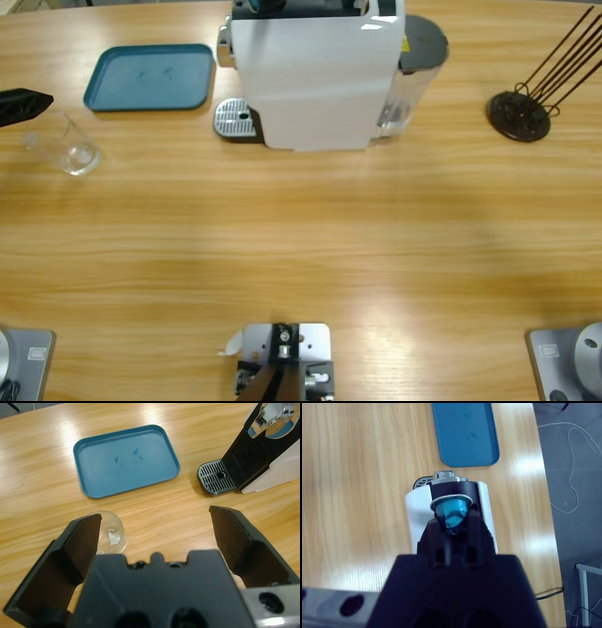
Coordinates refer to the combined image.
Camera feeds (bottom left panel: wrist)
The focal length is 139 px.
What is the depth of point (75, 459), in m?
0.33
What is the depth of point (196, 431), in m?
0.39
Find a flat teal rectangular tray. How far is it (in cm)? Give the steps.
Location: (125, 457)
Opposite edges: (77, 472), (172, 448)
Size in the image = √((172 - 77)² + (472 - 448)²) = 98 px
Real size ≈ 24.2 cm
Distance from the camera = focal length · real size / size in the image = 139 · 24.2 / 98 = 34.3 cm
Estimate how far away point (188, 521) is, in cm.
31.5
